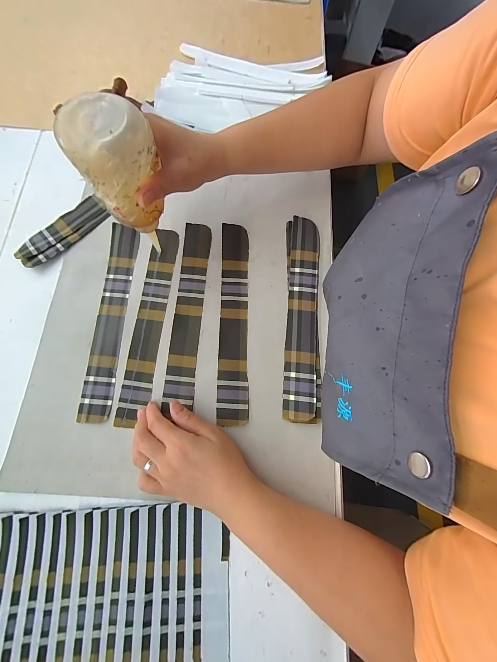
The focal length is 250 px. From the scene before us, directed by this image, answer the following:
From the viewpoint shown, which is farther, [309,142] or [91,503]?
[309,142]

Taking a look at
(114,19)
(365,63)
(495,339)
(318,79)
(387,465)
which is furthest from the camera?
(365,63)

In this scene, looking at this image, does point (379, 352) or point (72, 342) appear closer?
point (379, 352)

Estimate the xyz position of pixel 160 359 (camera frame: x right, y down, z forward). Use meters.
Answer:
(-0.109, 0.035, 0.304)

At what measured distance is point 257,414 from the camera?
0.945 ft

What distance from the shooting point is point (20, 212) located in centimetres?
35.6

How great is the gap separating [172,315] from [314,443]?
0.23 metres

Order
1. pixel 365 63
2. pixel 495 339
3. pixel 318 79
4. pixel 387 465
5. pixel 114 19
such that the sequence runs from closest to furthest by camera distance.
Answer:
pixel 495 339 < pixel 387 465 < pixel 318 79 < pixel 114 19 < pixel 365 63

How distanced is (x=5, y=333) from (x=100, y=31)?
0.55 metres

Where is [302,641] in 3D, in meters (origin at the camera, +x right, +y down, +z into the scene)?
(0.051, 0.297, 0.235)

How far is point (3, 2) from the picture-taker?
44.8 cm

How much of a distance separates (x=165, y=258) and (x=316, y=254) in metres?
0.21

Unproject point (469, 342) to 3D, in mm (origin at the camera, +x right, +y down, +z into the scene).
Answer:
(131, 7, 145)

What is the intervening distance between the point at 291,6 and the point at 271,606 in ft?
2.96

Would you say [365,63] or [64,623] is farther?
[365,63]

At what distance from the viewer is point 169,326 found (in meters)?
0.31

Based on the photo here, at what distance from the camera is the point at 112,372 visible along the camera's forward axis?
300mm

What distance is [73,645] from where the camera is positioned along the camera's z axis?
22.9 cm

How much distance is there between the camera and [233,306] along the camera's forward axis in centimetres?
32.3

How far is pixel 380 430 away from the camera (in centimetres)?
18.1

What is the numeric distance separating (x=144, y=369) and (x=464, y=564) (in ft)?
1.05

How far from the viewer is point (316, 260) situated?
0.33m

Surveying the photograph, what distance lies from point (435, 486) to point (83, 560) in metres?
0.33
